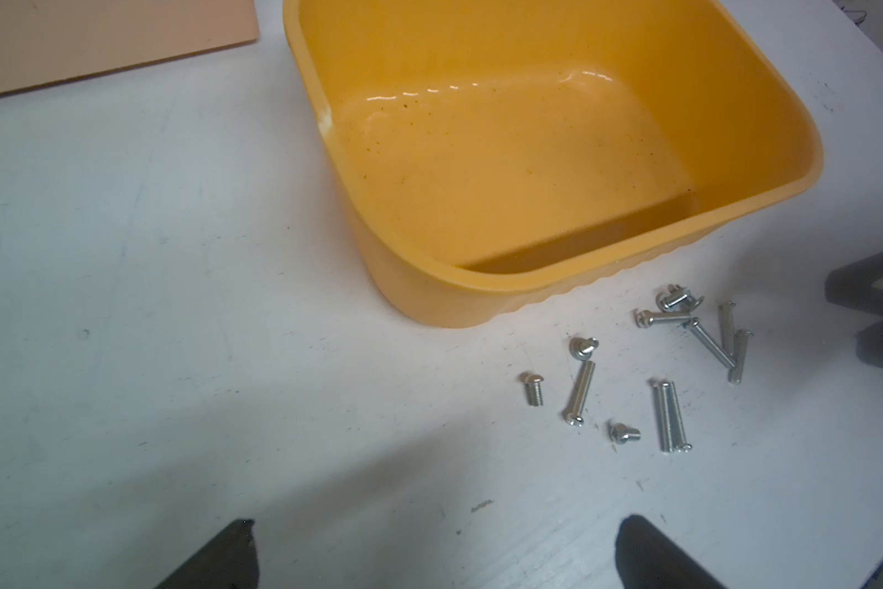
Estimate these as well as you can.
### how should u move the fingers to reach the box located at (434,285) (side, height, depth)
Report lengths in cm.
Left 0.2 cm / up 4.4 cm / forward 4.9 cm.

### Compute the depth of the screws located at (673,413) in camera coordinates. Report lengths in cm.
18.8 cm.

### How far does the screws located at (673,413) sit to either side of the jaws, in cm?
Right 11.8 cm.

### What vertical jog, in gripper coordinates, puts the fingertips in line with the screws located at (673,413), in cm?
Down 3.5 cm.

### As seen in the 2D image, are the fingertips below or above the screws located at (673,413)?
Below.

